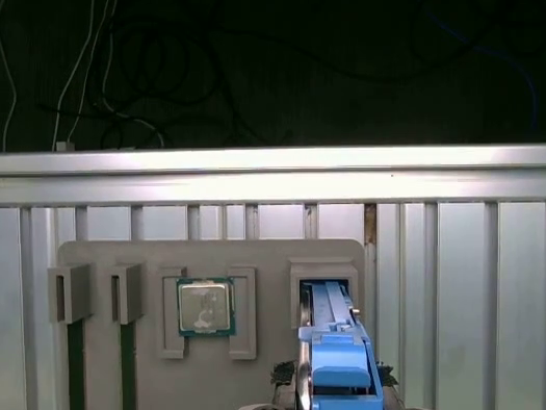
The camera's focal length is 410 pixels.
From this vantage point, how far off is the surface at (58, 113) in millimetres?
1175 mm
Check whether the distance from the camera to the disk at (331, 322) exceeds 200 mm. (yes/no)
no
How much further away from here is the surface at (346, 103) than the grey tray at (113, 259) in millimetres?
820 mm
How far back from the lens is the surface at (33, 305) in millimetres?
292 mm
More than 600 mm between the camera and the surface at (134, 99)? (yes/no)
yes
